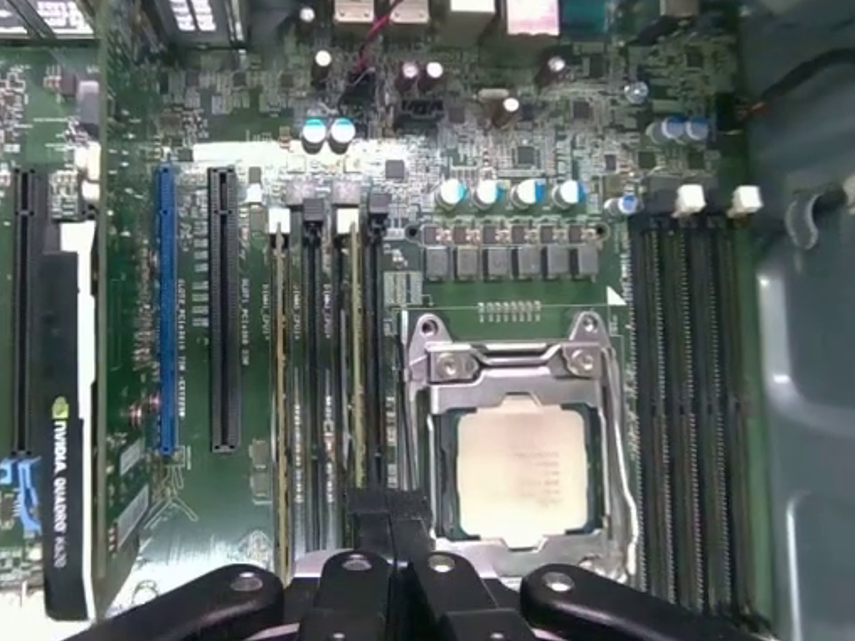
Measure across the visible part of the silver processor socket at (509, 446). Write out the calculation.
Actual span ≈ 7.3 cm
Edges: (409, 450), (622, 443)
Apparent span = sqrt((622 - 409)^2 + (450 - 443)^2) = 213 px
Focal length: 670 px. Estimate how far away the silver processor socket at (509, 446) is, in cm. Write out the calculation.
Distance from the camera = focal length * actual span / apparent span = 670 * 7.3 / 213 = 23.0 cm
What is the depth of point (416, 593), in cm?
11.1
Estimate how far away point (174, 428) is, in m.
0.214
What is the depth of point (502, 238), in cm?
22.7
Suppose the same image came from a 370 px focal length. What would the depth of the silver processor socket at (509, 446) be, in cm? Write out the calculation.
Distance from the camera = focal length * actual span / apparent span = 370 * 7.3 / 213 = 12.7 cm
